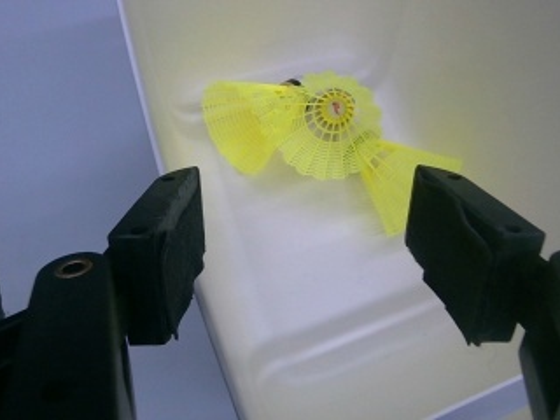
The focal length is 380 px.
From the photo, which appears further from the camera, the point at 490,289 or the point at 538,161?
the point at 538,161

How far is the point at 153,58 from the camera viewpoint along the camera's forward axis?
0.789 ft

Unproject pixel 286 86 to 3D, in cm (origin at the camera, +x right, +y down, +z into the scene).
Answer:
(0.4, -8.7, 26.6)

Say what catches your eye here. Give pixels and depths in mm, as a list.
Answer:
- yellow shuttlecocks [321,126]: 267 mm

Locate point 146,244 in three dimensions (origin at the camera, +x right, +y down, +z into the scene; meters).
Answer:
(-0.026, 0.007, 0.074)

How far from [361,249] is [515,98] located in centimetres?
12.9

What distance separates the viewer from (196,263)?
9.8cm

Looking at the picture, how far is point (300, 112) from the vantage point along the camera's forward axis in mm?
260

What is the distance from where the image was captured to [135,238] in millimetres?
74

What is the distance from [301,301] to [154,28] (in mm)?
193

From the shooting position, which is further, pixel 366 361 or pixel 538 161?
pixel 366 361

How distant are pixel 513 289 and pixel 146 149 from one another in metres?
0.254

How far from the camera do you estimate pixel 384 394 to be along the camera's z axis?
0.806ft

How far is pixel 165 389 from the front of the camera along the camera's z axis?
0.233 metres

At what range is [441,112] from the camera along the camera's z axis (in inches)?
9.92

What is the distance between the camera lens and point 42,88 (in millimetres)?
281

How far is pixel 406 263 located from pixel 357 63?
16.3 cm

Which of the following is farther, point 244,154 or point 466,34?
point 244,154
